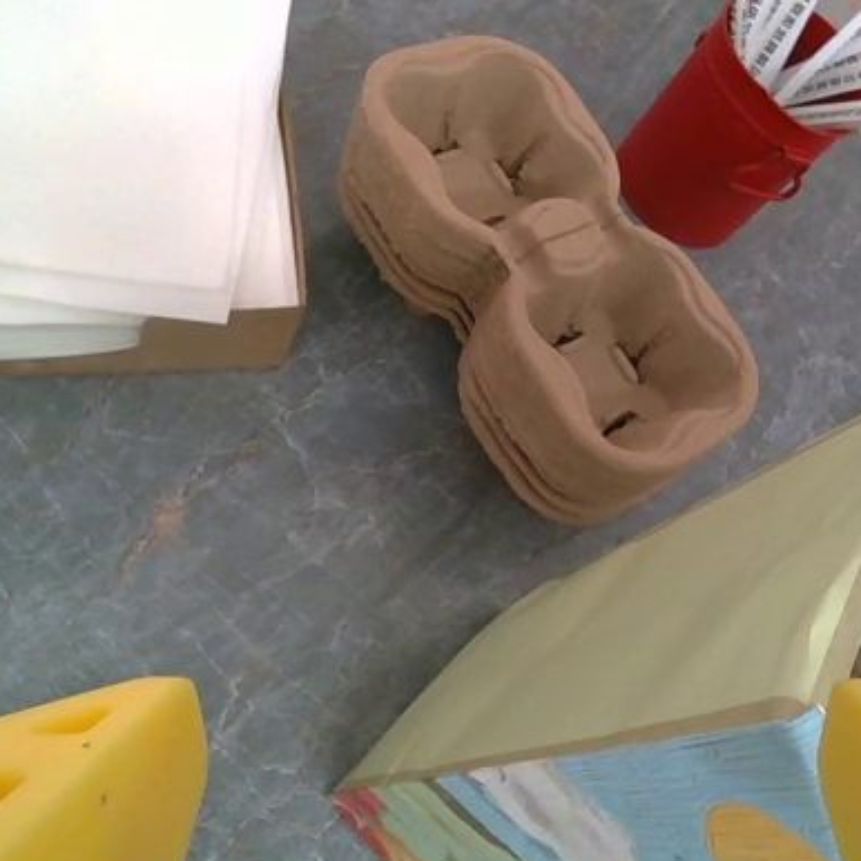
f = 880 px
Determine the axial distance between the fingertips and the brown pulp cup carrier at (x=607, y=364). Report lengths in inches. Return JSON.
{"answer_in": 12}
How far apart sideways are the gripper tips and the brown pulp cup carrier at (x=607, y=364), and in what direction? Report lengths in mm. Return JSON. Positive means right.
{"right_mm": 43}
